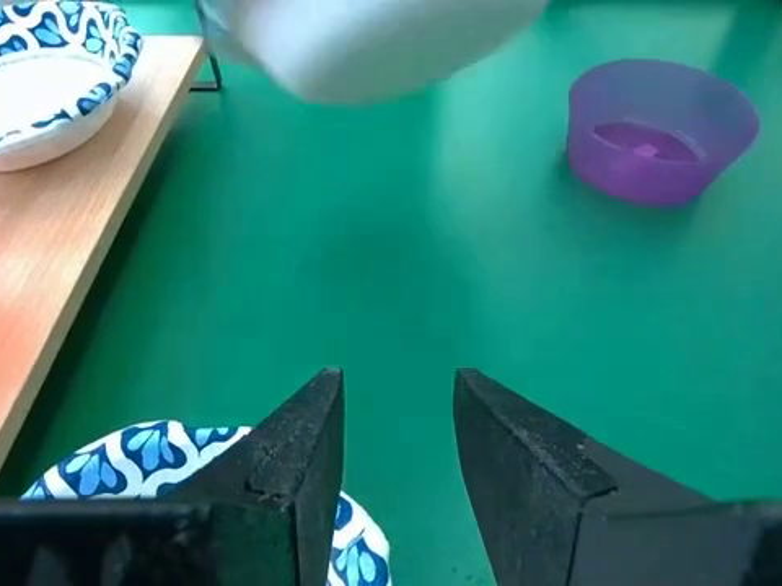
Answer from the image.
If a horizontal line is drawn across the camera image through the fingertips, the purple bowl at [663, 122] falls above it.
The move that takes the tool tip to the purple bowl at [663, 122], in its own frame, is 22.2 cm right, 4.6 cm up and 31.7 cm forward.
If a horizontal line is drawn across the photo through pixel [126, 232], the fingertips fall below it.
